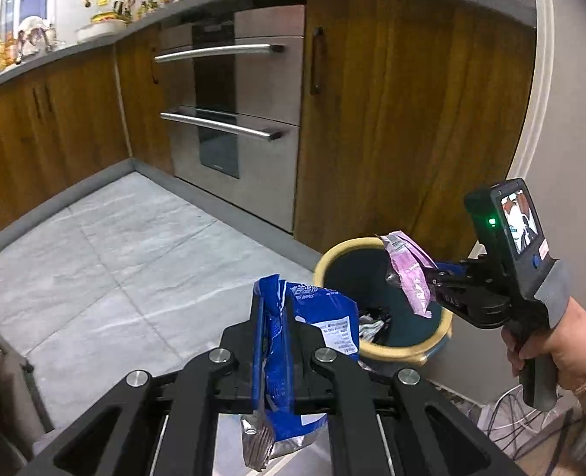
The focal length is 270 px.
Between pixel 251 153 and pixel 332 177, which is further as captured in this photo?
pixel 251 153

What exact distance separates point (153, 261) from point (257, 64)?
66.4 centimetres

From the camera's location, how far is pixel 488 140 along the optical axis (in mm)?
334

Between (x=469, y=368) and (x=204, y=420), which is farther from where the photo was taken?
(x=469, y=368)

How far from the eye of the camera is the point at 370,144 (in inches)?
18.95

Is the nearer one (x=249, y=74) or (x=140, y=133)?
(x=249, y=74)

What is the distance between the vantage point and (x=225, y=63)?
22.20 inches

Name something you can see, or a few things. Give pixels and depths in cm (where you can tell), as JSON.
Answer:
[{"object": "steel oven", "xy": [239, 121], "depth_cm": 64.9}, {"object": "bin", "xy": [329, 260], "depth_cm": 46.6}, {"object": "pink wrapper", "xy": [407, 272], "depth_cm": 28.4}, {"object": "blue snack bag", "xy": [322, 308]}]

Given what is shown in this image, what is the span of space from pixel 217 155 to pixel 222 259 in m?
0.329

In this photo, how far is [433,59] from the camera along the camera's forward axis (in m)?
0.322

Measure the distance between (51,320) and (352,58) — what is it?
1.041 m

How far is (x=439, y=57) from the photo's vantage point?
1.023 ft

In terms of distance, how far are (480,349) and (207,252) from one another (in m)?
0.809

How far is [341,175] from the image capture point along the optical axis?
0.558 meters

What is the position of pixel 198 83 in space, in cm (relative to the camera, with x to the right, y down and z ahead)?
(-26.9, -46.1, 65.1)

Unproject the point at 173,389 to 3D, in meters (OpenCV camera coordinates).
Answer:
(-0.036, 0.047, 0.065)

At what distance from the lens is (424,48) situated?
318mm

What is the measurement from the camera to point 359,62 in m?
0.401
